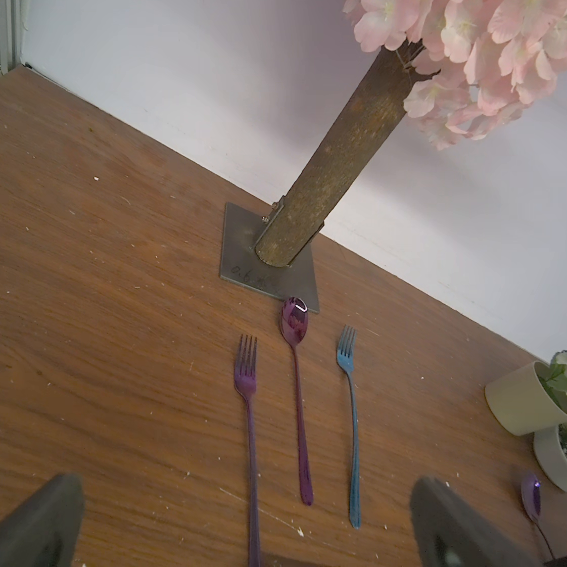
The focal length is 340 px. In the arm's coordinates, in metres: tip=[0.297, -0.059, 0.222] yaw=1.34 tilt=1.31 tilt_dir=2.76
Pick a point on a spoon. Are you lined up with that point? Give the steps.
Spoon: at (294, 319)
Going straight down, the gripper lands: below the picture
Gap right in the picture ≈ 0.162 m
Gap up in the picture ≈ 0.253 m
Picture right, in the arm's axes = (cos(yaw), sin(yaw)) = (cos(1.34), sin(1.34)) = (0.229, 0.973)
Picture up, in the arm's axes = (-sin(yaw), cos(yaw)) = (-0.973, 0.229)
Move = gap right × picture right + gap up × picture up = 0.162 × (0.229, 0.973) + 0.253 × (-0.973, 0.229) = (-0.209, 0.216) m
New position = tip + move = (0.297, -0.059) + (-0.209, 0.216) = (0.088, 0.157) m
Length of the move = √((-0.209)² + 0.216²) = 0.301 m
Lined up (within 0.02 m)? 0.301 ≥ 0.02, so no
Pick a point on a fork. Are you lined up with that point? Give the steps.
Fork: at (345, 346)
Going straight down, the gripper lands: below the picture
Gap right in the picture ≈ 0.256 m
Gap up in the picture ≈ 0.255 m
Picture right, in the arm's axes = (cos(yaw), sin(yaw)) = (cos(1.34), sin(1.34)) = (0.229, 0.973)
Picture up, in the arm's axes = (-sin(yaw), cos(yaw)) = (-0.973, 0.229)
Move = gap right × picture right + gap up × picture up = 0.256 × (0.229, 0.973) + 0.255 × (-0.973, 0.229) = (-0.189, 0.307) m
New position = tip + move = (0.297, -0.059) + (-0.189, 0.307) = (0.108, 0.248) m
Length of the move = √((-0.189)² + 0.307²) = 0.361 m
Lined up (within 0.02 m)? 0.361 ≥ 0.02, so no
